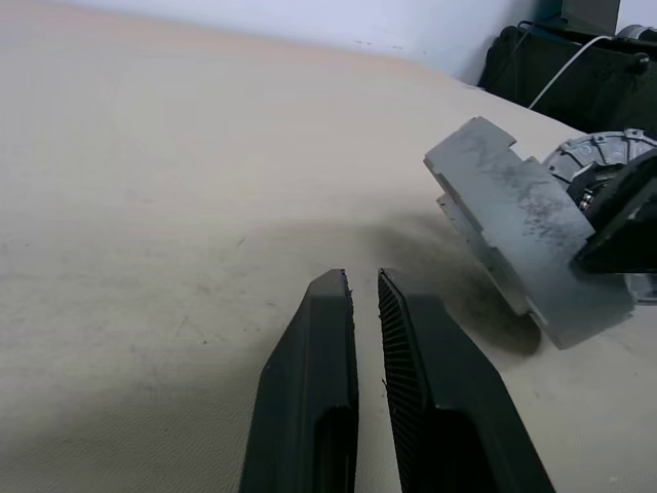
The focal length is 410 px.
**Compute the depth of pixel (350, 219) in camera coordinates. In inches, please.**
It's roughly 8.2in from the lens.

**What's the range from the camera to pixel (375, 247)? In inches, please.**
It's roughly 7.5in from the lens.

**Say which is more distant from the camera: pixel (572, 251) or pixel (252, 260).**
Pixel (252, 260) is the farther one.

